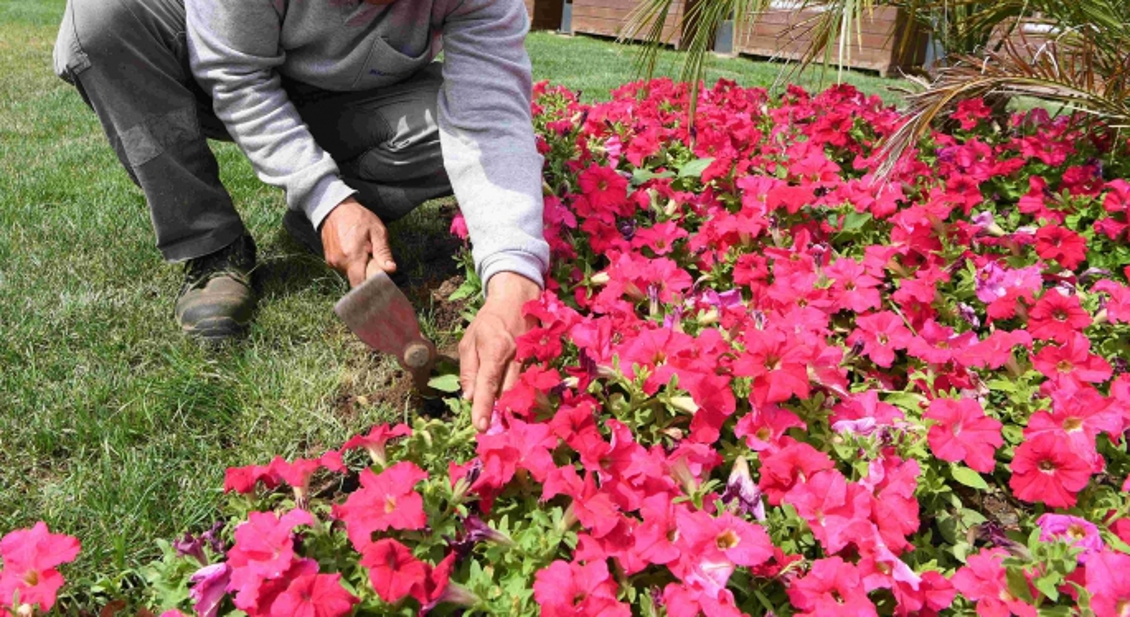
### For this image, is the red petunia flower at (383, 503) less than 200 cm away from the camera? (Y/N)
Y

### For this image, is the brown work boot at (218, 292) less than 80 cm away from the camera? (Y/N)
N

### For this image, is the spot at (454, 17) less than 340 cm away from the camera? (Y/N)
Y

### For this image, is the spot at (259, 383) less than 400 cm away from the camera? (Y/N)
Y

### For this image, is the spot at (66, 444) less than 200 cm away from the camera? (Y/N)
Y

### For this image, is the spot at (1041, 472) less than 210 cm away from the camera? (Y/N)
Y

